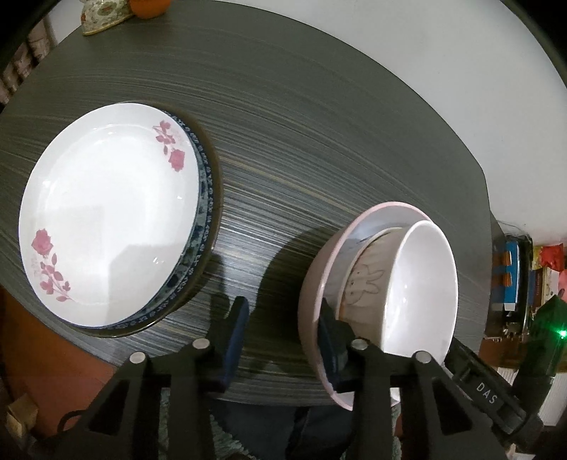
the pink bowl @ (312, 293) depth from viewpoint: 0.109 metres
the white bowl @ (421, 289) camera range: 0.149 metres
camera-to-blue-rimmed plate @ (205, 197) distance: 0.136 metres
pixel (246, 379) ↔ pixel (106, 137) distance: 0.227 metres
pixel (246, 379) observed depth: 0.159 metres
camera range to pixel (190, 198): 0.128 metres
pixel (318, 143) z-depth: 0.206 metres
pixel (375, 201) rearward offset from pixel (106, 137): 0.105 metres
